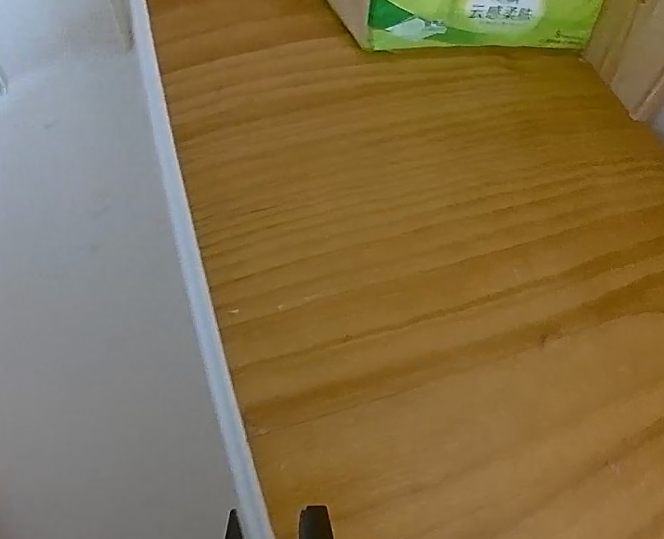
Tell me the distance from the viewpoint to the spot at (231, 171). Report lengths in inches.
Approximately 9.3 in.
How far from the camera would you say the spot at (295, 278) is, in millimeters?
I'd say 213 mm.
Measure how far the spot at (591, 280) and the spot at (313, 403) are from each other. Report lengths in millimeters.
About 149 mm.
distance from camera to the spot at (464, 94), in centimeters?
27.4 cm or so.
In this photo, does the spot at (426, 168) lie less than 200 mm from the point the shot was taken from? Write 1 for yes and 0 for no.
0
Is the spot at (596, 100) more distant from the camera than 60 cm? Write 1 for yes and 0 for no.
0
